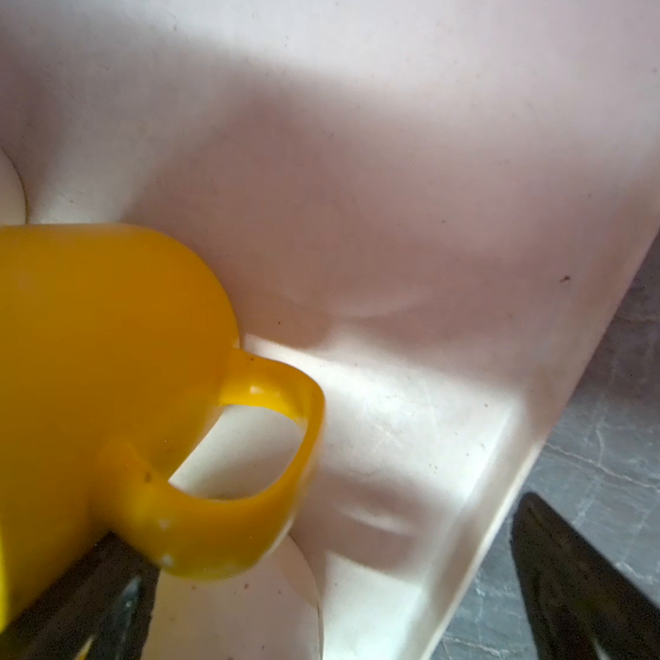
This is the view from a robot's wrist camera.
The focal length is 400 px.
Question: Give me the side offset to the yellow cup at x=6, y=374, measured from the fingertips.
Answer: Best guess: 0.054 meters to the left.

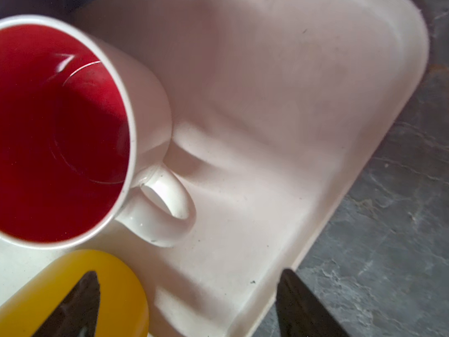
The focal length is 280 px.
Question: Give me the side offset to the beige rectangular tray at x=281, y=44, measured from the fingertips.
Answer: Best guess: 0.058 meters to the right.

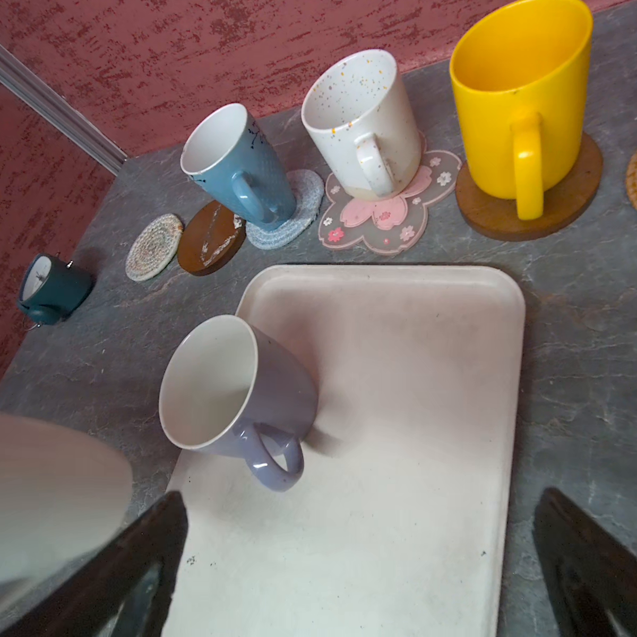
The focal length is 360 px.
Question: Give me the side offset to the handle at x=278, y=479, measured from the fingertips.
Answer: Best guess: 0.048 meters to the left.

